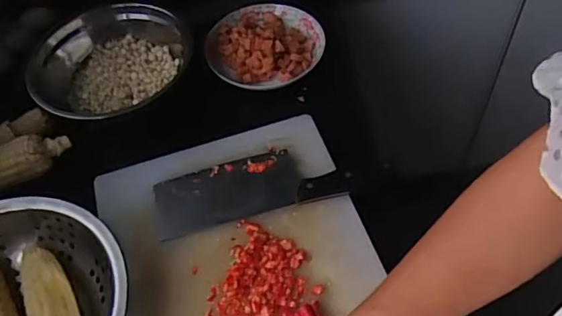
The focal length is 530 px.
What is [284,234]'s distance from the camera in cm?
60.8

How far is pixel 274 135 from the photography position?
0.698 metres

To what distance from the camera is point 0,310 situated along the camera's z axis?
1.853 feet

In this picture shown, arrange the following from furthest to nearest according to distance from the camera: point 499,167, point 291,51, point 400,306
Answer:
point 291,51, point 499,167, point 400,306

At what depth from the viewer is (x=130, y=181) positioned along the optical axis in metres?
0.672

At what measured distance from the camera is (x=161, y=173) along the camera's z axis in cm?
67.5

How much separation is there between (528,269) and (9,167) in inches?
23.71

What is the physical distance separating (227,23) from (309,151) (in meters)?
0.278

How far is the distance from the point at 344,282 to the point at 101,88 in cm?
45.7

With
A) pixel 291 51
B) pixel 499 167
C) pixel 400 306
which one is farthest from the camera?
pixel 291 51

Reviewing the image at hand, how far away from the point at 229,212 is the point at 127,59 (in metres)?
0.328

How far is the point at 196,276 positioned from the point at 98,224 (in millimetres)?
121

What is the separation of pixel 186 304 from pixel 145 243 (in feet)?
0.300

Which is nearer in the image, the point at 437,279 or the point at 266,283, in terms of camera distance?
the point at 437,279

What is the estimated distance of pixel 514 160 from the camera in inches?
14.47

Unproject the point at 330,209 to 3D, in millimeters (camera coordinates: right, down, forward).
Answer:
(59, 61, 623)

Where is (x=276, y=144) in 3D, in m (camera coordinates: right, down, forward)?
(-0.006, -0.017, 0.694)

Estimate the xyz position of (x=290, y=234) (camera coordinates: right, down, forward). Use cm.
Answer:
(1.0, 8.8, 60.7)

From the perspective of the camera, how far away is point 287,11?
849 millimetres

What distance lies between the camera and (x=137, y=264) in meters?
0.602

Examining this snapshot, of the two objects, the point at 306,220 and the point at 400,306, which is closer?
the point at 400,306

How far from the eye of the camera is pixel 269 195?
0.637 metres

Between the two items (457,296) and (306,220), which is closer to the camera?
(457,296)
